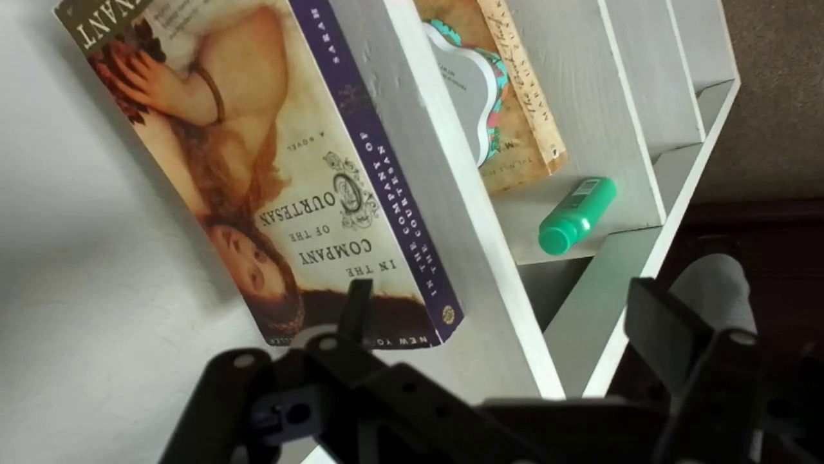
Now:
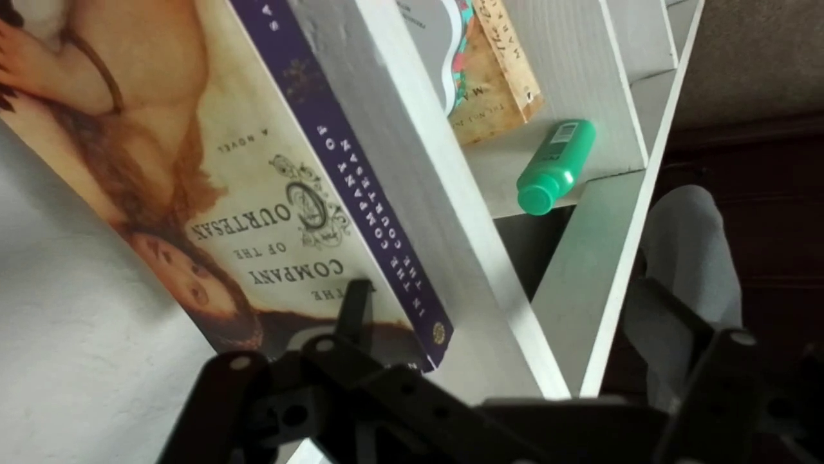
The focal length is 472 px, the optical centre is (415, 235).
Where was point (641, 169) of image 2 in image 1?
[658, 225]
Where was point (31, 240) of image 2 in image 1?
[134, 235]
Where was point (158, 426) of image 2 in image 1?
hidden
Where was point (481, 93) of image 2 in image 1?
[512, 147]
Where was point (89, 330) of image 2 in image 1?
[165, 316]
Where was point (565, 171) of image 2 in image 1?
[583, 218]
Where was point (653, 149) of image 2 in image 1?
[672, 209]
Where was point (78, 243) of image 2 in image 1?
[168, 242]
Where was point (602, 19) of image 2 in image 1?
[622, 91]
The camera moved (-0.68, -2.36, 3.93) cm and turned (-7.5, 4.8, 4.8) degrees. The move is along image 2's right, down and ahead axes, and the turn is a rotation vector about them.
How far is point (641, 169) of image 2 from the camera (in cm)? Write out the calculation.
Same point in image 1: (658, 225)
Lens distortion: small
With the camera's turn undone = (658, 225) rotated by (7.5, -4.8, -4.8) degrees = (609, 146)
Parallax in x = 609 - 641 = -32 px
Pixels from centre = 609 - 415 = 194 px
Depth = (focal length · move right - pixels from centre · move ahead) / parallax = (472 · (-0.68) - 194 · 3.93) / (-32) = (-320.96 - 762.42) / (-32) = -1083.38 / (-32) = 33.9 cm
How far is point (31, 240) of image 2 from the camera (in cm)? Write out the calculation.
Same point in image 1: (134, 235)
Lens distortion: small
With the camera's turn undone = (134, 235) rotated by (7.5, -4.8, -4.8) degrees = (74, 198)
Parallax in x = 74 - 31 = 43 px
Pixels from centre = 74 - 415 = -341 px
Depth = (focal length · move right - pixels from centre · move ahead) / parallax = (472 · (-0.68) - (-341) · 3.93) / 43 = (-320.96 - (-1340.13)) / 43 = 1019.17 / 43 = 23.7 cm
